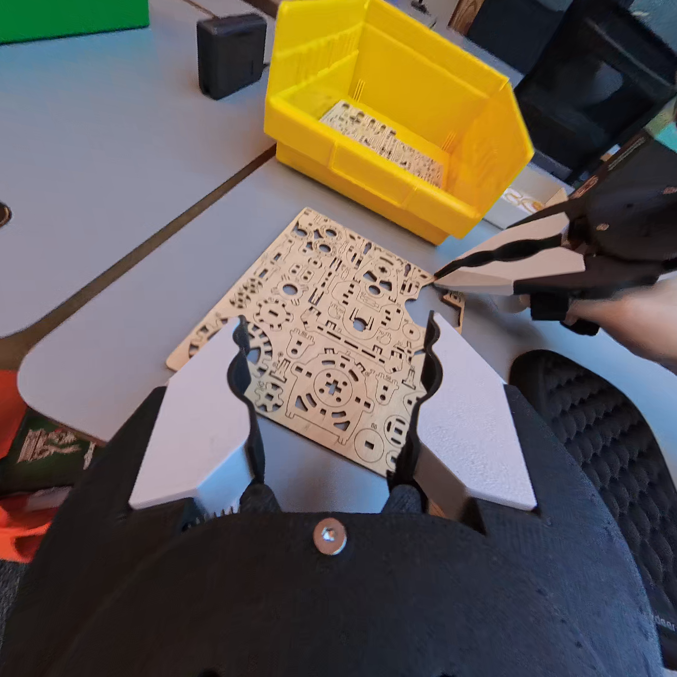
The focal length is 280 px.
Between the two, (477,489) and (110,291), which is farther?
(110,291)

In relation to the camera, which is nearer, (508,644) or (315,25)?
(508,644)

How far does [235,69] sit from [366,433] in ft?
1.39

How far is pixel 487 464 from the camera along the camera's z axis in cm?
6.6

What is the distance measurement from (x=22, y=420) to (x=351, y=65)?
0.99 metres

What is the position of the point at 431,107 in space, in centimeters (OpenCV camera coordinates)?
(13.6, -34.0, 41.7)

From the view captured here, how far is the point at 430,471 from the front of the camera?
0.07m

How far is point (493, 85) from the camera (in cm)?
38.3

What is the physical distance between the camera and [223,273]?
19.3 cm

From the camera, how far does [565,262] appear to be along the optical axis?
195 millimetres

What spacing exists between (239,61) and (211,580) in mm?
469

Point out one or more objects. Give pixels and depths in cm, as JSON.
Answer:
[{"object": "black box", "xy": [231, 55], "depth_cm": 31.2}, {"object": "yellow bin", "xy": [366, 172], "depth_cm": 24.6}]

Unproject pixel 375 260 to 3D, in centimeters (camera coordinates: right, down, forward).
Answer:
(3.2, -6.9, 24.8)

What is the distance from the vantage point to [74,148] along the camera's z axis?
0.699 ft

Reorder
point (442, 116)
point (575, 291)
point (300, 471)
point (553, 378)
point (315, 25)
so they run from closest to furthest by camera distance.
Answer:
1. point (300, 471)
2. point (575, 291)
3. point (553, 378)
4. point (315, 25)
5. point (442, 116)

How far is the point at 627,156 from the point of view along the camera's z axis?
0.37 m

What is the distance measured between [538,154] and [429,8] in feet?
10.45

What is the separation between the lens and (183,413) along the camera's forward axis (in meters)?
0.08
